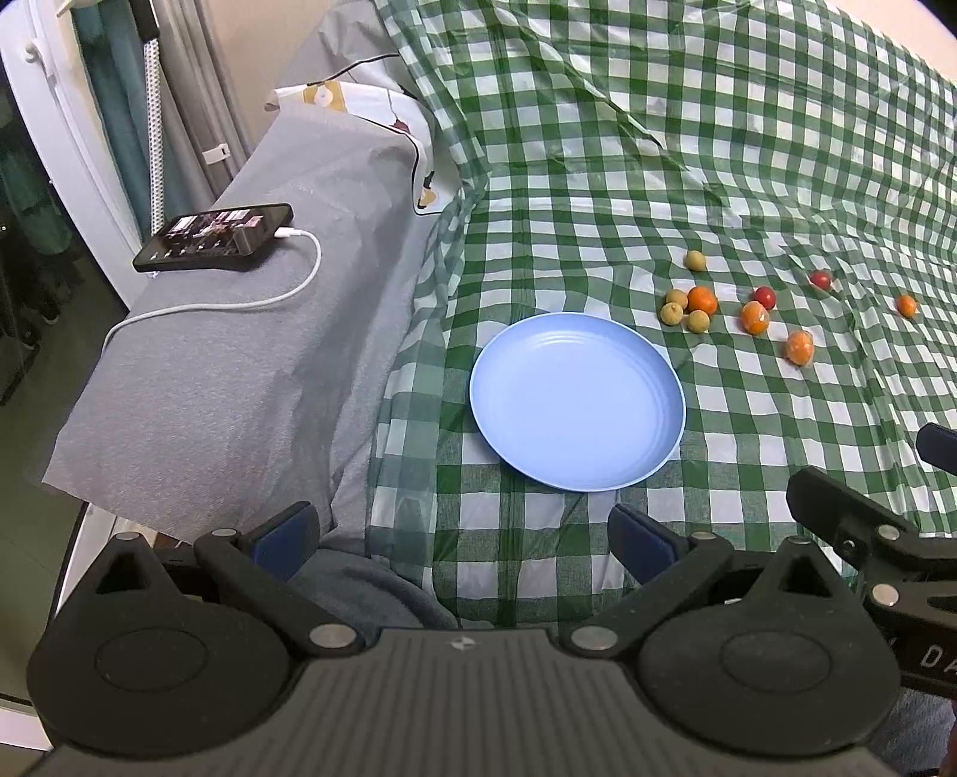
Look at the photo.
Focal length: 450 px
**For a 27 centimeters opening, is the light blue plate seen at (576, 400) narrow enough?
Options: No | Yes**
Yes

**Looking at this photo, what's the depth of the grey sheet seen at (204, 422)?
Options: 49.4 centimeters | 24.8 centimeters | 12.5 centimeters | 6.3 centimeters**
24.8 centimeters

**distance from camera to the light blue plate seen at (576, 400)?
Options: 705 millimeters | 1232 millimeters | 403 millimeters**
403 millimeters

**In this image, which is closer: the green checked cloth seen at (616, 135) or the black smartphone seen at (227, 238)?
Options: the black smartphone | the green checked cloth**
the black smartphone

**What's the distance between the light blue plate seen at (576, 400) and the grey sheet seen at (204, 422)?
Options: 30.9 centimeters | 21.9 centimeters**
30.9 centimeters

